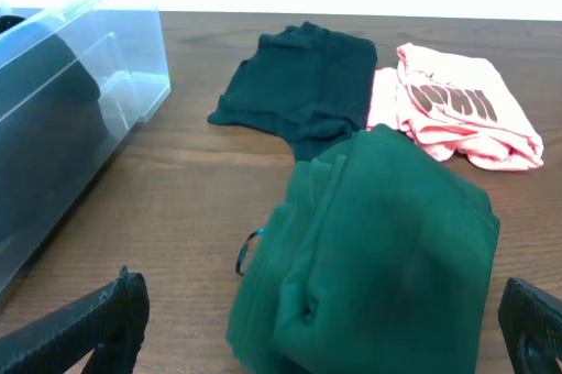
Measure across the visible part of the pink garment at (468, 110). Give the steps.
Actual span ≈ 15.6 cm
Edges: (372, 91), (529, 123)
Apparent span = √((529 − 372)² + (123 − 91)²) = 160 px
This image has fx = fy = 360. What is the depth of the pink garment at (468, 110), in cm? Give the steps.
Distance from the camera = focal length × actual span / apparent span = 360 × 15.6 / 160 = 35.1 cm
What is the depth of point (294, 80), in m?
0.38
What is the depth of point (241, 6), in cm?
55.9
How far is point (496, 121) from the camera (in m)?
0.31
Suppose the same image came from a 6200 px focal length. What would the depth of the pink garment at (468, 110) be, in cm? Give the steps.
Distance from the camera = focal length × actual span / apparent span = 6200 × 15.6 / 160 = 604.5 cm
